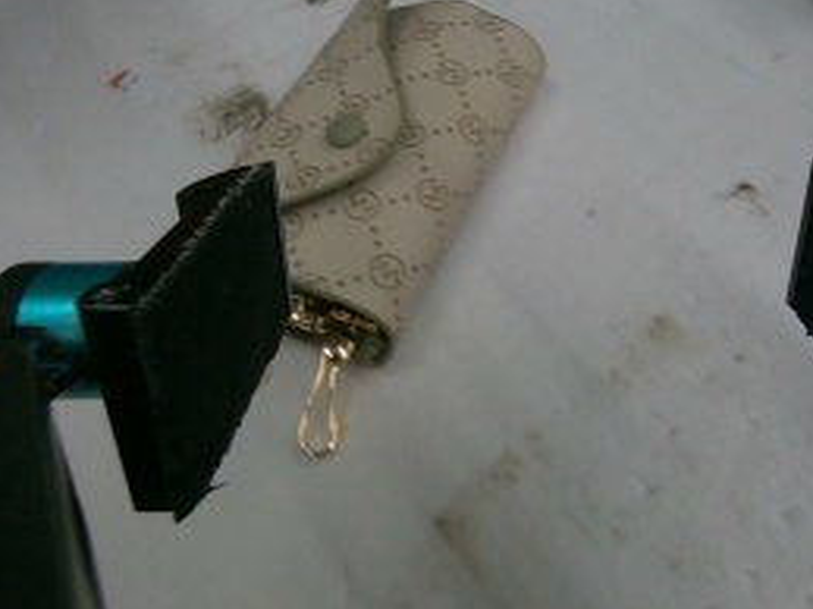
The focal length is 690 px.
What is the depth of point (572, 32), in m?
0.234
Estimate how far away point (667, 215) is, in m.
0.189
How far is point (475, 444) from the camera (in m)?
0.157
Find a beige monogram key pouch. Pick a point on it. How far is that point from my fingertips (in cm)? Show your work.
Where the fingertips would meet: pixel (539, 277), depth ≈ 11.2 cm
Beige monogram key pouch: pixel (381, 136), depth ≈ 16.8 cm
Forward = object depth − fingertip depth = 16.8 − 11.2 = 5.6 cm
Right of the fingertips ≈ -3.4 cm
Down from the fingertips ≈ -3.1 cm
Distance = √(forward² + right² + down²) = √(5.6² + (-3.4)² + (-3.1)²) = 7.2 cm
